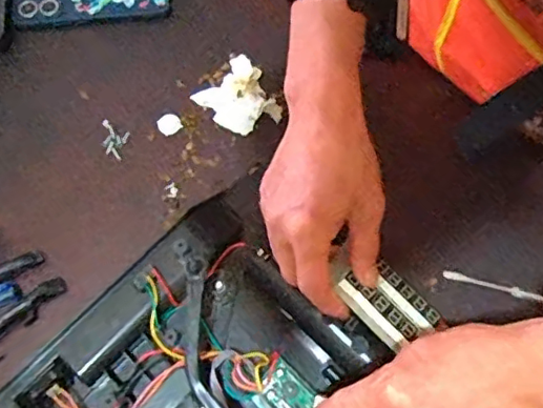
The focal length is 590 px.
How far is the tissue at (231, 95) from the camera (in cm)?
56.3
